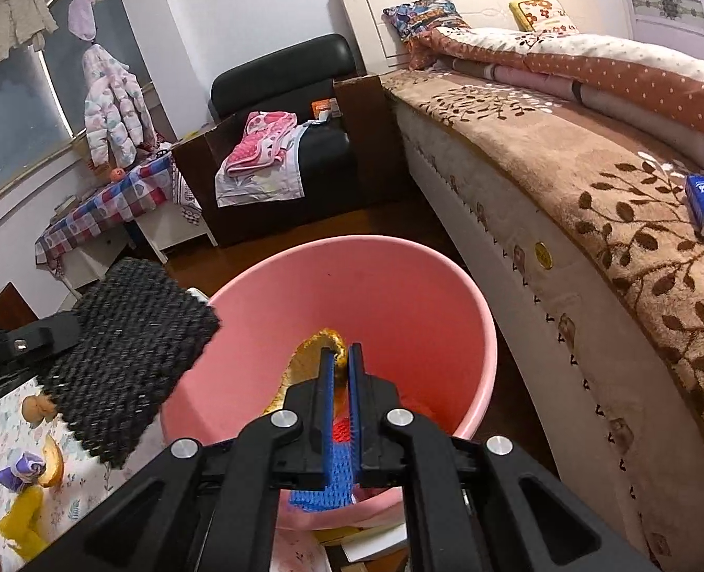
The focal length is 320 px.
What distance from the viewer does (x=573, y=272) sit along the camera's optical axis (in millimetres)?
309

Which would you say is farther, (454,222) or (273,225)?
(273,225)

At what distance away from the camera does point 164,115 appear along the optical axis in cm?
154.2

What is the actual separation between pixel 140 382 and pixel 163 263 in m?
1.723

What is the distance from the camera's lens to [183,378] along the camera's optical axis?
20.8cm

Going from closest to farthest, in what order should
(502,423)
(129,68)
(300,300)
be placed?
1. (300,300)
2. (502,423)
3. (129,68)

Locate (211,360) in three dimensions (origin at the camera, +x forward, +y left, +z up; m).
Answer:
(0.238, 0.113, -0.061)

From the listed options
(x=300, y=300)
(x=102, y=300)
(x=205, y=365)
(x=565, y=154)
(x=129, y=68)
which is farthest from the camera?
(x=129, y=68)

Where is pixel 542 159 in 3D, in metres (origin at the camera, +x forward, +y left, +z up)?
(0.344, -0.251, 0.161)

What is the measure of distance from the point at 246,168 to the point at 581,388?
123.0 cm

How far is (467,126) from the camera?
1.681 ft

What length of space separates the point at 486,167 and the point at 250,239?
117.0 centimetres

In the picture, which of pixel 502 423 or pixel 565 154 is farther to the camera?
pixel 502 423

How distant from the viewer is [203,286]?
4.189ft

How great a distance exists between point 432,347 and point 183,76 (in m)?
1.979

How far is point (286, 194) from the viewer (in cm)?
122.3

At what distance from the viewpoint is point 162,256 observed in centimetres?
153.2

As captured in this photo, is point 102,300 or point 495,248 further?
point 495,248

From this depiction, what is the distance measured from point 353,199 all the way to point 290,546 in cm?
125.3

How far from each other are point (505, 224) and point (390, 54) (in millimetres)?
1433

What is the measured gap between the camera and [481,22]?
4.007 feet

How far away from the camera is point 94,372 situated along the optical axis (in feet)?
0.356

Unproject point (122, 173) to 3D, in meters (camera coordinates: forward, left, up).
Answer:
(1.232, 1.141, 0.552)
